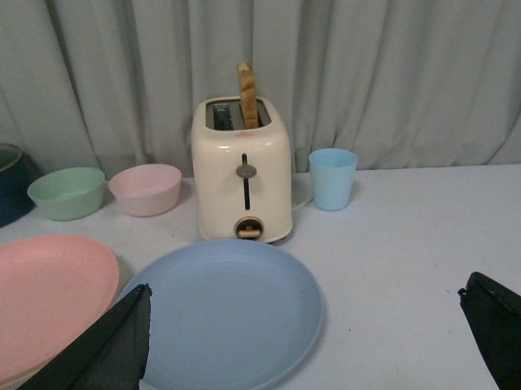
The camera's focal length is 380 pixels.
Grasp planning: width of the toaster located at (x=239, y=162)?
My estimate is 0.126 metres.
